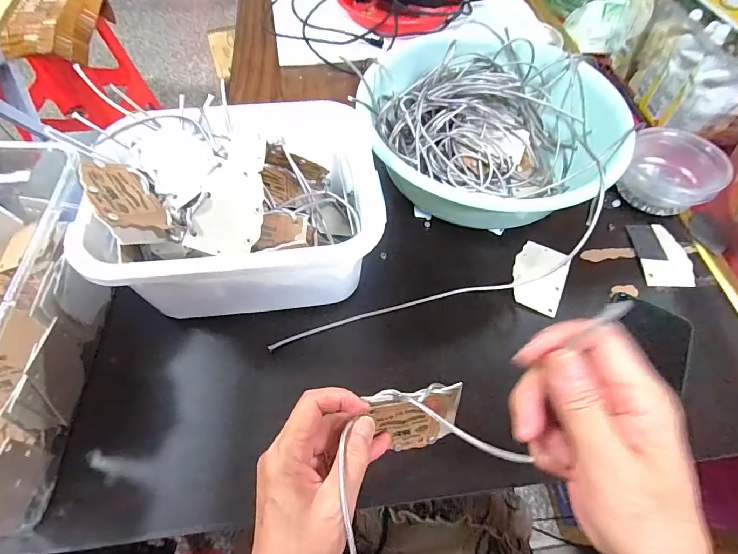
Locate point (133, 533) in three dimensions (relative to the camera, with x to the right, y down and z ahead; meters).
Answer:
(-0.187, 0.204, 0.321)

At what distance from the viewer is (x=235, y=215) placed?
1.174 feet

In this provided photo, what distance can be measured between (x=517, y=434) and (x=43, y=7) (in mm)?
1792

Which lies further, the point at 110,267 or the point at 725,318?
the point at 725,318

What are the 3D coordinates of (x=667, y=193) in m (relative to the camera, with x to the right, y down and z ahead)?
(0.357, -0.101, 0.484)

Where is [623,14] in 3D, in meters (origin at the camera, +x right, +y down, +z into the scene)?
(0.428, -0.441, 0.679)

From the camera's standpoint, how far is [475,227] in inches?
18.96

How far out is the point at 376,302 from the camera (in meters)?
0.429

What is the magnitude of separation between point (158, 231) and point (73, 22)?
1.284 meters

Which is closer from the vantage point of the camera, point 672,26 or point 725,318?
point 725,318

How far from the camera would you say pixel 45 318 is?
0.331 meters

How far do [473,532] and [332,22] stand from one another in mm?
856

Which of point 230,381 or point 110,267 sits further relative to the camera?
point 230,381

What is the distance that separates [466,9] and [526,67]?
14.40 inches

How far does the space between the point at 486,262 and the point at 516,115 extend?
230mm

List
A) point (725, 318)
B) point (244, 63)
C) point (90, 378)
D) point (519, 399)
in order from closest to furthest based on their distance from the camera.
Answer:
1. point (519, 399)
2. point (90, 378)
3. point (725, 318)
4. point (244, 63)

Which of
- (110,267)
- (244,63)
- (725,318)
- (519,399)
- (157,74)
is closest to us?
(519,399)

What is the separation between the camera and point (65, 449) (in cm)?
35.1

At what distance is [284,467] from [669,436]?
0.207 metres

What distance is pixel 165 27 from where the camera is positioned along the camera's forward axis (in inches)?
79.60

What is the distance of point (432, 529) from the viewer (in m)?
0.449

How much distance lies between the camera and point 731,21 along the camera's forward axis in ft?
1.653

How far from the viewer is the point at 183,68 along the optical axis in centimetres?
184.4
